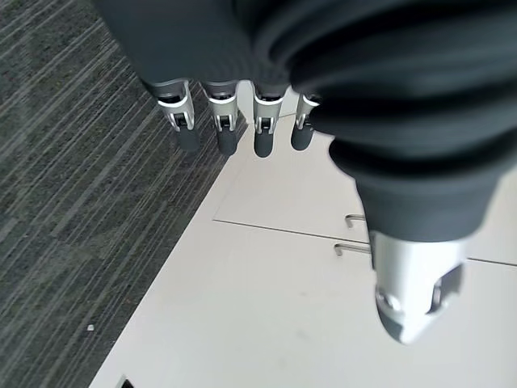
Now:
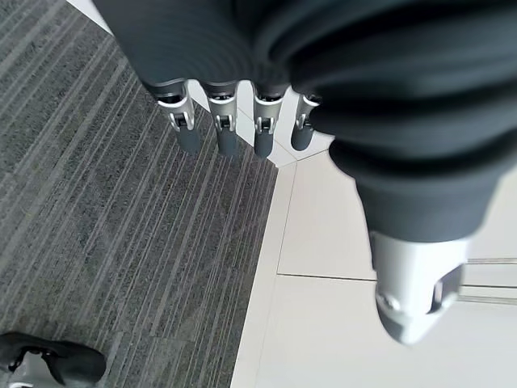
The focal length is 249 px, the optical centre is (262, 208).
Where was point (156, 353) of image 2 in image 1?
[52, 256]
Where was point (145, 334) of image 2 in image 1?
[45, 232]
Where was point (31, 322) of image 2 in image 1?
out of view
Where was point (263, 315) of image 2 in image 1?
[187, 255]
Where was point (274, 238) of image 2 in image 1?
[222, 188]
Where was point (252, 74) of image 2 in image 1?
on the gripper
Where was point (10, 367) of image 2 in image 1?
out of view
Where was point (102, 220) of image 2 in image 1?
[25, 92]
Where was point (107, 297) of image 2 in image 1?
[7, 176]
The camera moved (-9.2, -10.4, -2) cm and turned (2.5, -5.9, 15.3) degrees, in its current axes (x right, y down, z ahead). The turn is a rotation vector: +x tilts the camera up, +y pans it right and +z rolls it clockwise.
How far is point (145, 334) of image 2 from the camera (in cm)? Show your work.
Match in image 1: (45, 232)
Lens distortion: small
Corrected for the turn = (45, 232) rotated by (-2.5, 5.9, -15.3) degrees = (99, 290)
Parallax in x = 99 - 145 = -46 px
Pixels from centre = 99 - 262 = -163 px
Depth = (focal length * move right - pixels from centre * move ahead) / parallax = (249 * (-9.2) - (-163) * (-2)) / (-46) = (-2290.8 - 326) / (-46) = -2616.8 / (-46) = 56.9 cm
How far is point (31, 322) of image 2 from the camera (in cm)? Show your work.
Match in image 1: out of view, so can't triangulate
Estimated depth ≈ 44.4 cm
